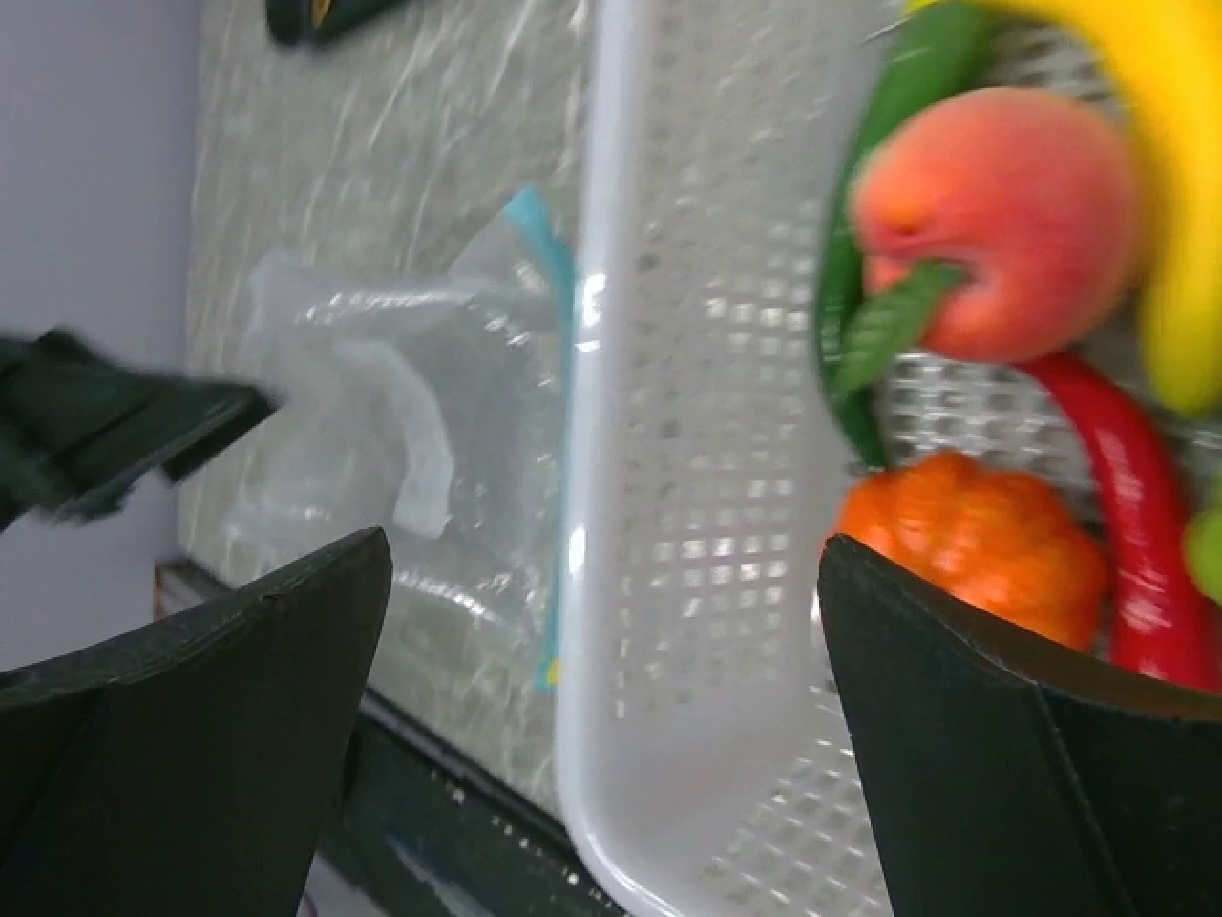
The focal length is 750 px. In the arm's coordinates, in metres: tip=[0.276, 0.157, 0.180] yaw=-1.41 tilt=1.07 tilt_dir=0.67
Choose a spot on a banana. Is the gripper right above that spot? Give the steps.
Banana: at (1159, 46)
Where the gripper would land: (854, 514)
Error right in the image ≈ 0.078 m
Error up in the image ≈ 0.122 m
Image right, in the arm's axes = (cos(yaw), sin(yaw)) = (cos(-1.41), sin(-1.41)) = (0.160, -0.987)
Image up, in the arm's axes = (-sin(yaw), cos(yaw)) = (0.987, 0.160)
Move = error right × image right + error up × image up = 0.078 × (0.160, -0.987) + 0.122 × (0.987, 0.160) = (0.133, -0.057) m
New position = tip + move = (0.276, 0.157) + (0.133, -0.057) = (0.409, 0.100) m
Distance to move = √(0.133² + (-0.057)²) = 0.145 m
Lined up (within 0.02 m)? 0.145 ≥ 0.02, so no
